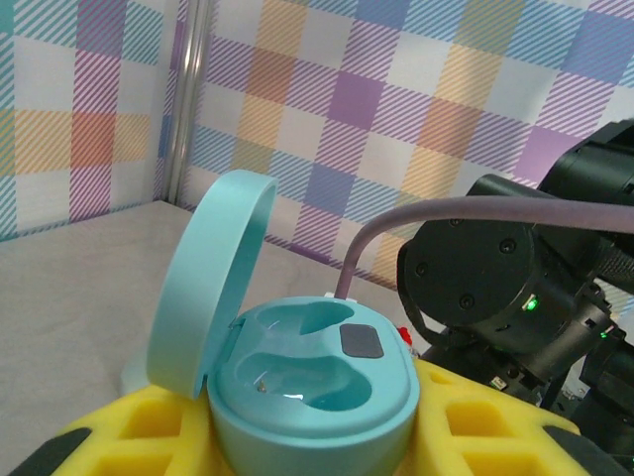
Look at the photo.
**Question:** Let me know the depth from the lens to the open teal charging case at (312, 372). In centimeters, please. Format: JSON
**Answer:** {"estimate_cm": 7.5}

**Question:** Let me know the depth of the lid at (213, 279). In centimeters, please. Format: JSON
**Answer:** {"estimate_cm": 5.7}

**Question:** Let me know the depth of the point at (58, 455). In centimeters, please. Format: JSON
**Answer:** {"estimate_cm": 5.4}

